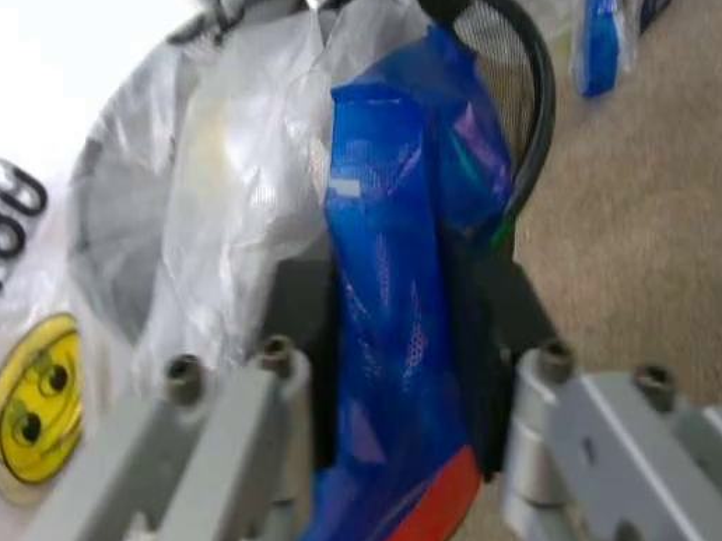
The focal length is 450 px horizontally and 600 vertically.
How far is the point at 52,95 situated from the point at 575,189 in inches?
23.43

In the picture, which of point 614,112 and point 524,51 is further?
point 614,112

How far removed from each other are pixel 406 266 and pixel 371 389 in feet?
0.087

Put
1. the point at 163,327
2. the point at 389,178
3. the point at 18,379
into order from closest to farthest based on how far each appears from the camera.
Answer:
the point at 389,178 < the point at 163,327 < the point at 18,379

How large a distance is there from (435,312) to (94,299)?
13.4cm

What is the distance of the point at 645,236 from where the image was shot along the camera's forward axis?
474 mm

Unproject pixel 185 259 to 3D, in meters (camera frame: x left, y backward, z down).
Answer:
(0.059, -0.151, -0.003)

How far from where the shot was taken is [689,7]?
1.791 feet

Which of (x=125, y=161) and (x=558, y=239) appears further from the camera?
(x=558, y=239)

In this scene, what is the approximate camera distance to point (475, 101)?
157 millimetres

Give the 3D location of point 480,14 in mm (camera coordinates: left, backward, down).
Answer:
(-64, -242, -102)

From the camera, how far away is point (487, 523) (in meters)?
0.463

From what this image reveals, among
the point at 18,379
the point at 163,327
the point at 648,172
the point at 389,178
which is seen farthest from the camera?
the point at 648,172

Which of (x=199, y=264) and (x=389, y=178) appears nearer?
(x=389, y=178)

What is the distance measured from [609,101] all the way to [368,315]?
0.572 metres

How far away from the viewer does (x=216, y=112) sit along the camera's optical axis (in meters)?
0.168

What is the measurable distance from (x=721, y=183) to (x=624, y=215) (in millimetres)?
84

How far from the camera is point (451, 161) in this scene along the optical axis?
0.141 metres

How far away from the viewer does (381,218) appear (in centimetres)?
12.0

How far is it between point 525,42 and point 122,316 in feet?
0.644

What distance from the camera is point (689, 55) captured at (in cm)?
52.1

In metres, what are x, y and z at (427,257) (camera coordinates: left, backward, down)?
(-0.018, -0.123, -0.003)

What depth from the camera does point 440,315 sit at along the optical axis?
125 millimetres
